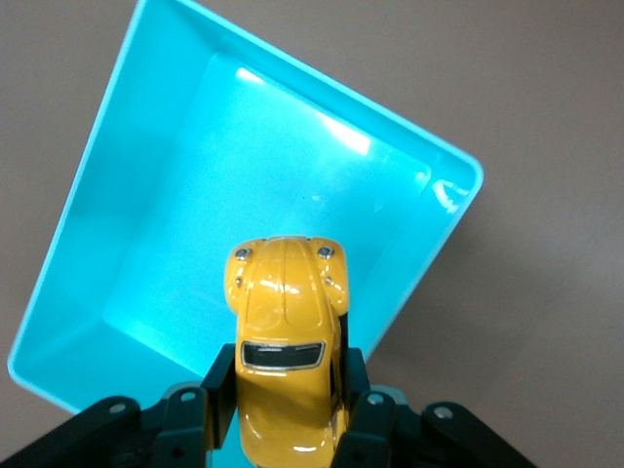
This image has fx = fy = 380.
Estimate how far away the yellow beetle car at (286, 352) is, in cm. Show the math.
Real size ≈ 3.9 cm
Edge pixels: (236, 352), (341, 352)
Apparent size = 341 − 236 = 105 px
Distance from the camera = focal length × real size ÷ apparent size = 380 × 3.9 ÷ 105 = 14.1 cm
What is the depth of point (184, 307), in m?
0.387
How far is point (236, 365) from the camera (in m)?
0.137
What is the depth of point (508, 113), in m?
0.316
